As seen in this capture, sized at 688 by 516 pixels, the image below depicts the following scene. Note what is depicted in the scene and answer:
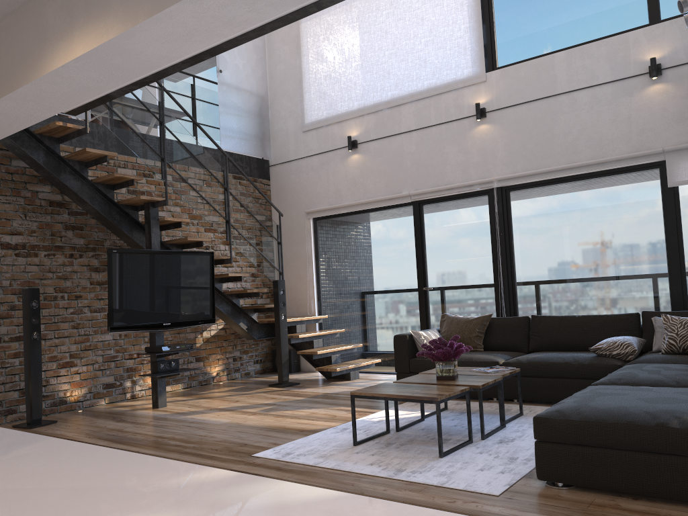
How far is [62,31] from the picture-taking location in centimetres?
301

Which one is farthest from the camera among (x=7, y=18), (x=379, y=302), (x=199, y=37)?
(x=379, y=302)

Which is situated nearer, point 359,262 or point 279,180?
point 359,262

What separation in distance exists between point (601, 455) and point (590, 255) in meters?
3.55

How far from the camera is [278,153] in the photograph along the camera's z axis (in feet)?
27.2

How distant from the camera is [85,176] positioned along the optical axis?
559cm

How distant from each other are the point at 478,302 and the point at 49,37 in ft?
16.0

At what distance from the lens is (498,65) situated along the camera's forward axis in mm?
6438

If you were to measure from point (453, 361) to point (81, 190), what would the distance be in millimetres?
3816

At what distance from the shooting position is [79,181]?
562 centimetres

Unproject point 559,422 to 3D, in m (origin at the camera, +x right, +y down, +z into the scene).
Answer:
(1.02, 0.74, 2.81)

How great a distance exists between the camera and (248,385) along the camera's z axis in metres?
6.92

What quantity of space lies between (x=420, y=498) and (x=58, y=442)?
1.99m

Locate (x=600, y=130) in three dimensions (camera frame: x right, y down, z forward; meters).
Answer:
(2.47, -1.32, 5.75)

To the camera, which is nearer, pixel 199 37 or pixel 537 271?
pixel 199 37

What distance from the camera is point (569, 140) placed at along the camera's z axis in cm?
592

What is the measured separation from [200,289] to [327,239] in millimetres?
2258

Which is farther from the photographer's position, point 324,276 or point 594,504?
point 324,276

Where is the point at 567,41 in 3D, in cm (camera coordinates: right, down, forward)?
(225, -228, 600)

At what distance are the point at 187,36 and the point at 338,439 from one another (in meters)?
2.68

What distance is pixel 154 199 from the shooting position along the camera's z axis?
576 centimetres

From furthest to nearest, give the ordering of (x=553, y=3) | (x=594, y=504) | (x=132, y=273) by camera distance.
(x=553, y=3), (x=132, y=273), (x=594, y=504)

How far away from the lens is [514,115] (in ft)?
20.5
